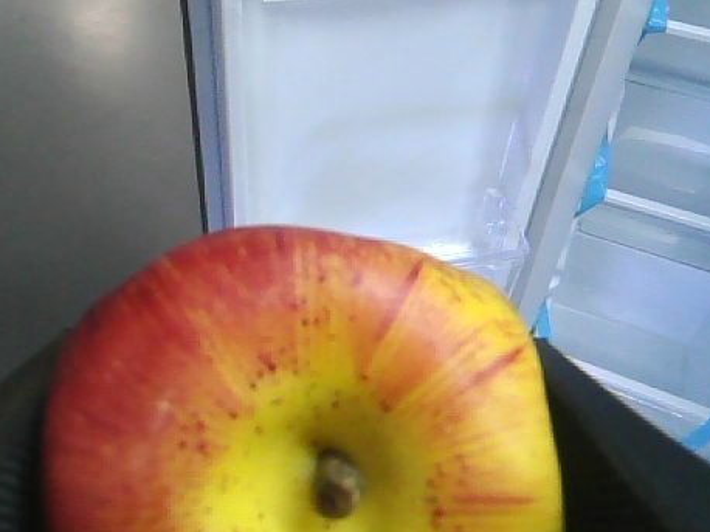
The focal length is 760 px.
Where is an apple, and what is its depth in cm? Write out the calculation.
Location: (295, 411)
Endpoints: (47, 410), (546, 410)
Size in pixels = 546 − 47 = 499 px
Real size ≈ 5.9 cm
Distance from the camera = focal length × real size ÷ size in pixels = 760 × 5.9 ÷ 499 = 9.0 cm
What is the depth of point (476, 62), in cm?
69.3
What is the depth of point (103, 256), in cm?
178.2
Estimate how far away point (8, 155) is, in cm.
205.0
